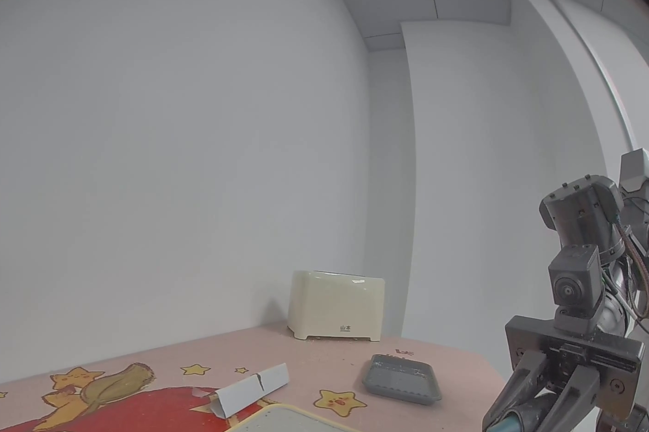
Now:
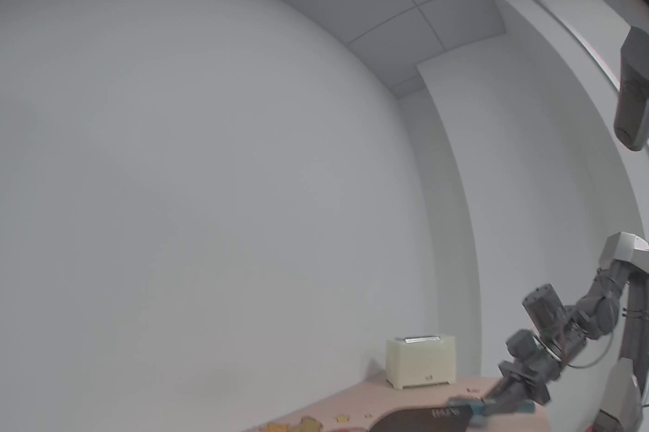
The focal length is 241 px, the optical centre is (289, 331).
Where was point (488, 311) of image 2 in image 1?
[416, 278]
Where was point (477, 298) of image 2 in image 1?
[406, 263]
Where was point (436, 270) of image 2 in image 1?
[366, 226]
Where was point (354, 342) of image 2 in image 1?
[247, 269]
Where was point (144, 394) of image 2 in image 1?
out of view
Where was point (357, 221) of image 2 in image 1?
[281, 122]
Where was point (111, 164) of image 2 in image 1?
out of view
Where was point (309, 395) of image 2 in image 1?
[158, 333]
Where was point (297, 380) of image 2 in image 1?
[136, 303]
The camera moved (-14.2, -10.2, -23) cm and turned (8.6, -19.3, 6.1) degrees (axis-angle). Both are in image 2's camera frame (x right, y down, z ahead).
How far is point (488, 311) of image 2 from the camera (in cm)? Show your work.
Match in image 1: (416, 278)
Lens distortion: too large to triangulate
Estimated depth ≈ 117.6 cm
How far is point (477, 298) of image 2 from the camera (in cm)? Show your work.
Match in image 1: (406, 263)
Lens distortion: too large to triangulate
Estimated depth ≈ 125.7 cm
